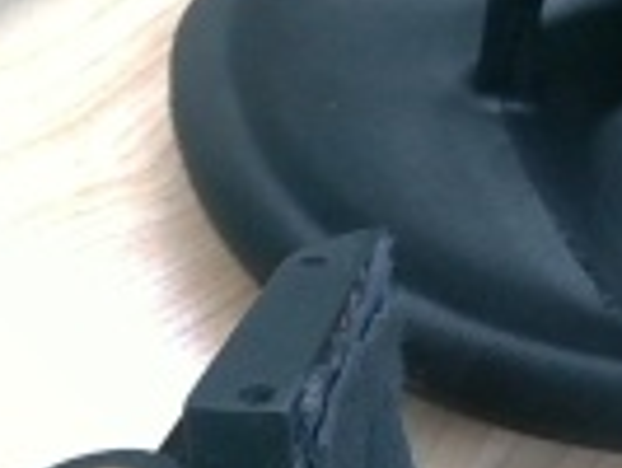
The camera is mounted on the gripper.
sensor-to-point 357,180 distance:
17 centimeters.
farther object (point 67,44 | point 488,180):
Point 67,44.
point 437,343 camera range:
16 centimeters.
